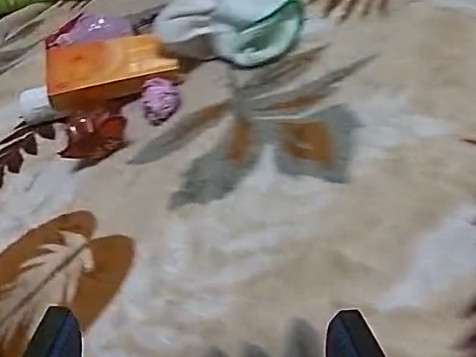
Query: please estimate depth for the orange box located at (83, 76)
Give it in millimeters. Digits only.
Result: 385
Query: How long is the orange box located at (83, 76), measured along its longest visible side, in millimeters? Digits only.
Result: 99
